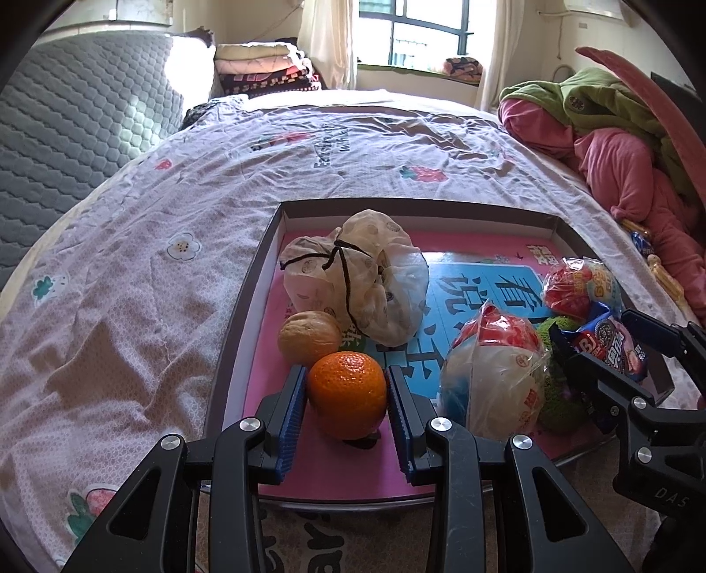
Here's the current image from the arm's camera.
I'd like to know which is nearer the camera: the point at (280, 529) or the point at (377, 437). the point at (280, 529)
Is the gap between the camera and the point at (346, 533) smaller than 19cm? yep
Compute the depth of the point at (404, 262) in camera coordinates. 15.8cm
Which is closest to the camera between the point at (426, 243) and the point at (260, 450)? the point at (260, 450)
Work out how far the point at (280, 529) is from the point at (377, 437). 6.6cm
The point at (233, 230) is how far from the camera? 23.8cm
